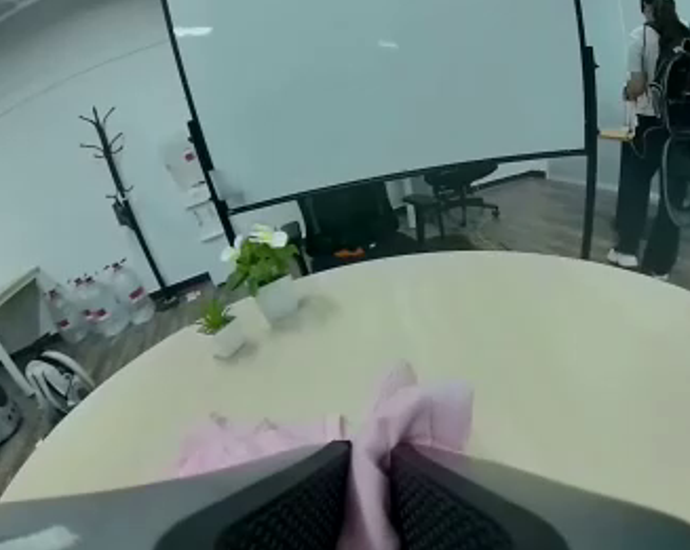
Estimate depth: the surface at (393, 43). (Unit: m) 0.755 m
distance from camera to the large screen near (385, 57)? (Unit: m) 0.777 m
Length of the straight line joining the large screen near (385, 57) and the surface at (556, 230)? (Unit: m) 2.156 m
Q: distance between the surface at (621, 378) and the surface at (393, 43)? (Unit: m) 0.907 m
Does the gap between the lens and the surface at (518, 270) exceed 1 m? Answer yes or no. no
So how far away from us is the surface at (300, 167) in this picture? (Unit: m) 0.948 m
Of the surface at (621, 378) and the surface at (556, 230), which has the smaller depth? the surface at (621, 378)
